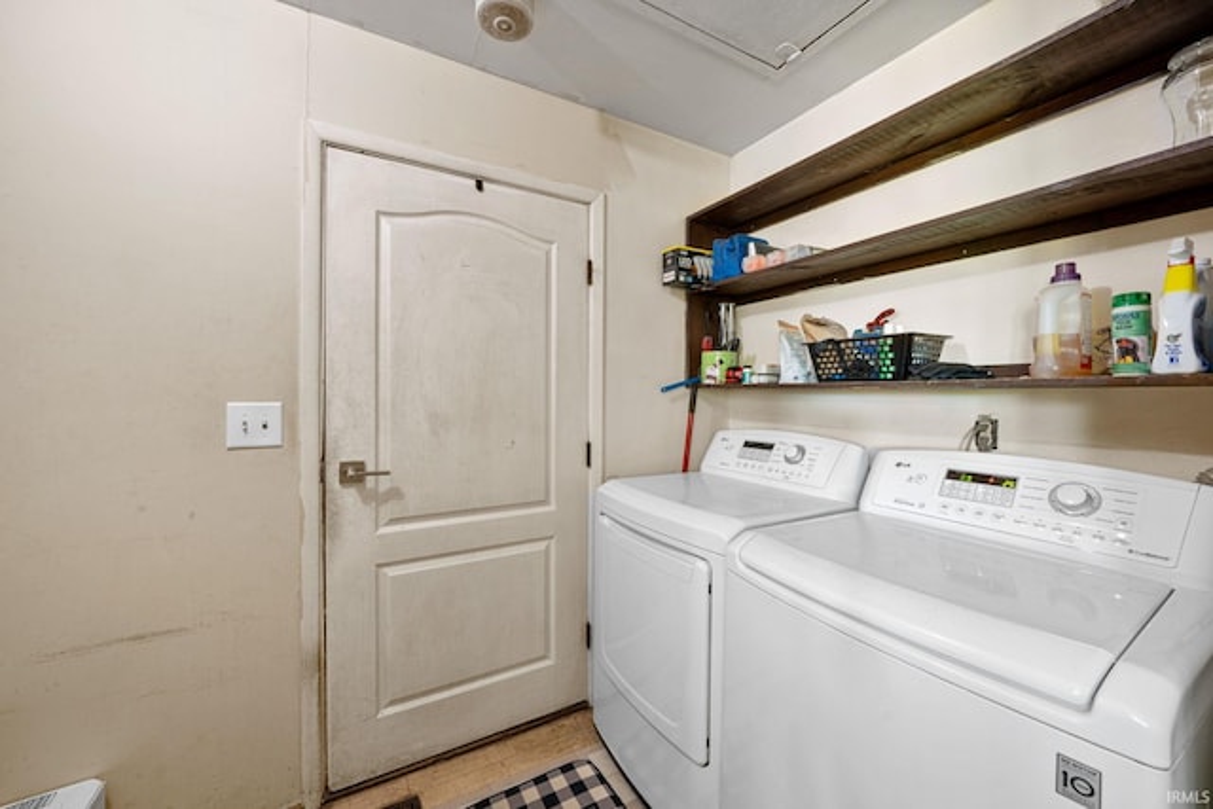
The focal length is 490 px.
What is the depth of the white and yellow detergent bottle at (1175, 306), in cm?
94.2
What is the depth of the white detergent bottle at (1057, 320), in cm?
114.6
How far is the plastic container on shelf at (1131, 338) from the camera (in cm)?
101.1
